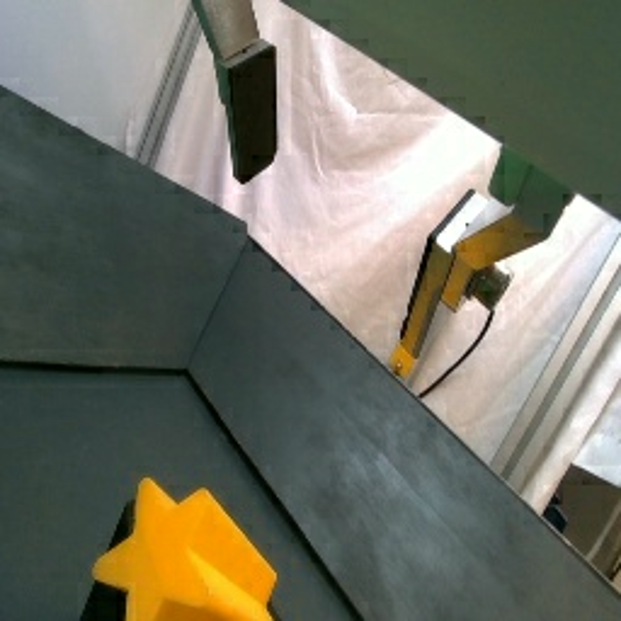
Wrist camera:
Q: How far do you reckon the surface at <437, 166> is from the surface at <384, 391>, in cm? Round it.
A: 31 centimeters
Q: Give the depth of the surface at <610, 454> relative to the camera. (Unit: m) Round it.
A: 0.44 meters
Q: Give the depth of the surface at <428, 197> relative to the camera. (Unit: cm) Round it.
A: 61 centimeters
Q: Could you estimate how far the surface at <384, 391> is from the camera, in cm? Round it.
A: 51 centimeters
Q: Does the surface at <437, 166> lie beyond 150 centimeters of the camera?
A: no
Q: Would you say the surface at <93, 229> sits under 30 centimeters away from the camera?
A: no
